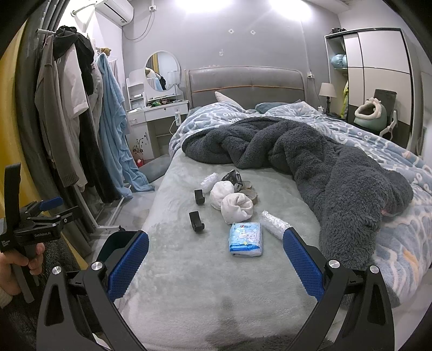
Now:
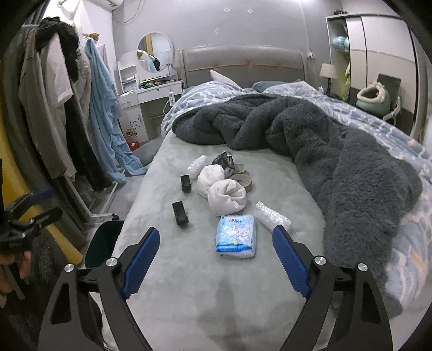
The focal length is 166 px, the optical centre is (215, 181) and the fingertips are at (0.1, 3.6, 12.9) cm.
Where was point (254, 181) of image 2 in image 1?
[259, 195]
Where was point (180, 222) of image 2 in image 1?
[196, 229]
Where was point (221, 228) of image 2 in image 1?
[233, 232]
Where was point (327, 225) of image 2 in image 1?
[321, 229]
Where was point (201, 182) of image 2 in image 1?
[214, 196]
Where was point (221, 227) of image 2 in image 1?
[233, 231]
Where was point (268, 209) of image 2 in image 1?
[272, 217]
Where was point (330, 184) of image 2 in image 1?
[324, 195]
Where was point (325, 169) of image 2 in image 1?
[320, 183]
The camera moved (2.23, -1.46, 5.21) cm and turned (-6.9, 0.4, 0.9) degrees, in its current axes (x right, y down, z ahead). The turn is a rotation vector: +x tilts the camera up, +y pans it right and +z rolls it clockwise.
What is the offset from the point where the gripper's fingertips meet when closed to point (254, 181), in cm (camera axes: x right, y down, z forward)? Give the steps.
Same point in image 1: (259, 195)
Lens distortion: small
Without the rotation = (259, 195) rotated by (6.9, -0.4, -0.9) degrees = (258, 174)
Parallax in y = 174 - 181 = -7 px, too small to triangulate
Depth ~ 36.1 cm
Right of the camera ~ 8.6 cm
Down from the camera ~ -0.1 cm
From the fingertips = (right, down, depth) - fingertips = (8.6, -0.1, 36.1) - (0.1, 3.6, 12.9) = (8.5, -3.7, 23.2) cm
Between the fingers? no
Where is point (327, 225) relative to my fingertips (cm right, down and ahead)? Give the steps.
Same point in image 1: (321, 229)
Lens distortion: too large to triangulate
Depth ~ 20.1 cm
Right of the camera ~ 16.7 cm
Down from the camera ~ 6.5 cm
From the fingertips = (right, down, depth) - fingertips = (16.7, 6.5, 20.1) - (0.1, 3.6, 12.9) = (16.6, 2.9, 7.2) cm
Between the fingers? no
